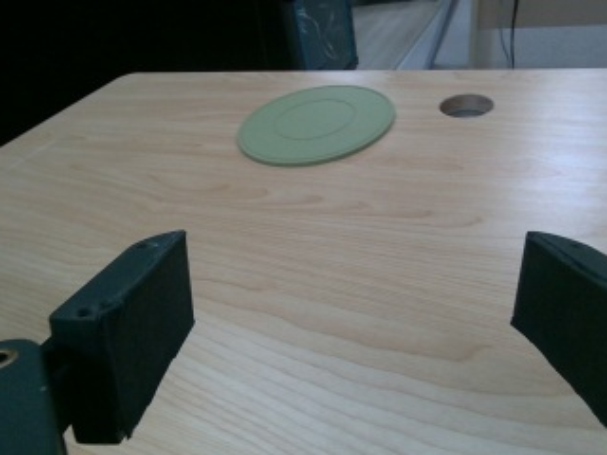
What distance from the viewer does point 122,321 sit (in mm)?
68

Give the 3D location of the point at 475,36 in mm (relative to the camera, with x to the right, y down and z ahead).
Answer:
(618, -686, 1448)

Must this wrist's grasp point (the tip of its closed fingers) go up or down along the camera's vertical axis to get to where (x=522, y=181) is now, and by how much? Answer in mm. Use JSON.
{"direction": "up", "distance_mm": 40}

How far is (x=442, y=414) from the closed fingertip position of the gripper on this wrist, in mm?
118

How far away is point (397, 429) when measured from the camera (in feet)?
0.604

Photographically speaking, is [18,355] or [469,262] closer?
[18,355]

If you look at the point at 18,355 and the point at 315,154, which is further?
the point at 315,154

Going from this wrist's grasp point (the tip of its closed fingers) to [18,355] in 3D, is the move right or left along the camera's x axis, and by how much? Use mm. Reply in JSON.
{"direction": "left", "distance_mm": 56}

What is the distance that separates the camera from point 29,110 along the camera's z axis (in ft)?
3.462

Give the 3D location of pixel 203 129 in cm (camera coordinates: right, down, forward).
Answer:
(-11.0, -10.9, 46.3)

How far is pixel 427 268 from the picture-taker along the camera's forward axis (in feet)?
0.817

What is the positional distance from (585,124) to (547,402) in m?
0.250

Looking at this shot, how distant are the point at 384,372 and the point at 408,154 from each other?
20.0 centimetres

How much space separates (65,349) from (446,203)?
0.266 m

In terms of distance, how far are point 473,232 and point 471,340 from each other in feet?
0.267

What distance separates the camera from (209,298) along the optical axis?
0.269 meters

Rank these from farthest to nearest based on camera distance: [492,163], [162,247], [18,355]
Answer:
1. [492,163]
2. [162,247]
3. [18,355]

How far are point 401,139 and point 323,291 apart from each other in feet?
0.585

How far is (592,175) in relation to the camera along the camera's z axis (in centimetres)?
27.9

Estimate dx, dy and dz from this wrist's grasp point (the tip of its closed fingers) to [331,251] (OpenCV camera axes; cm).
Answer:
(0.6, 0.9, 16.6)

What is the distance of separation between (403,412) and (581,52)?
1.776 m

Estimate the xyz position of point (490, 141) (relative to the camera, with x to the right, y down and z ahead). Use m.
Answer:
(0.155, -0.072, 0.334)

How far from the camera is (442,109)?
39.3cm

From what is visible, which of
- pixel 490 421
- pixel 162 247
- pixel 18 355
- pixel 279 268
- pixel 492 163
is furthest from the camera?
pixel 492 163

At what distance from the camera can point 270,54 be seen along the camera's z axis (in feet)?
4.771

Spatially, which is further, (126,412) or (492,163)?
(492,163)

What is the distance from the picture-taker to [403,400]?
193 mm
